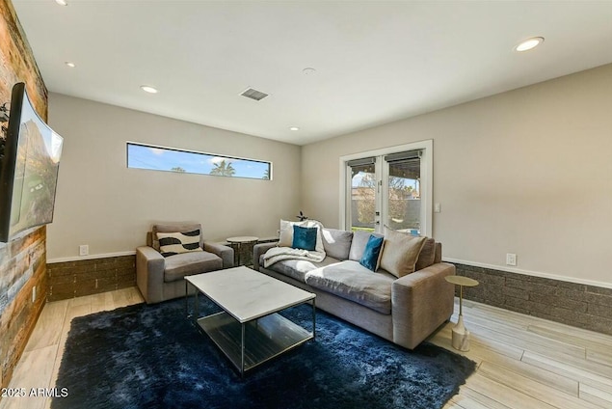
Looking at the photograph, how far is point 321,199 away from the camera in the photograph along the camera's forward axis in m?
5.05

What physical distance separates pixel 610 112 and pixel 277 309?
3431 mm

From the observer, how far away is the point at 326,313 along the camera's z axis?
8.78 feet

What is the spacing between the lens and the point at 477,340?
2189 mm

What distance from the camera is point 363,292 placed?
2.21 meters

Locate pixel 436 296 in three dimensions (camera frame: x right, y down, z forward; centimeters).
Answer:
(117, 83, 224)

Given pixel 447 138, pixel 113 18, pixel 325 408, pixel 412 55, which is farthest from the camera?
pixel 447 138

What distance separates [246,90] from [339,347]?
2.77m

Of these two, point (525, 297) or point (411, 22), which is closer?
point (411, 22)

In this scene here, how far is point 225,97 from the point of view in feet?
9.99

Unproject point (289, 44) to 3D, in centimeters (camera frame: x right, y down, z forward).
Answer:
(-13, -130, 203)

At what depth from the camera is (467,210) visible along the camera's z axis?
312 cm

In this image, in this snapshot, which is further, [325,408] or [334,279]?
[334,279]

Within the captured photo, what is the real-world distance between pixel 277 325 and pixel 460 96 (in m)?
3.27

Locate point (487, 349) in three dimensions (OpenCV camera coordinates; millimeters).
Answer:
(1497, 1201, 2056)

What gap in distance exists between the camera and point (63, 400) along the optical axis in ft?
4.89

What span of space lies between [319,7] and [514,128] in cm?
256

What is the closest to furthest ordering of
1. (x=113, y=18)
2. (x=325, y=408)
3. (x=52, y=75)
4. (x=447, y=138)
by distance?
(x=325, y=408), (x=113, y=18), (x=52, y=75), (x=447, y=138)

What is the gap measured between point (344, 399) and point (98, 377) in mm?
1649

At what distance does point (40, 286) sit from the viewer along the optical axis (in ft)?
8.61

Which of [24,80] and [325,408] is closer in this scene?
[325,408]

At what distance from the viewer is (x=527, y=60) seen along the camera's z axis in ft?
7.33

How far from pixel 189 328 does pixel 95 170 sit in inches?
95.7
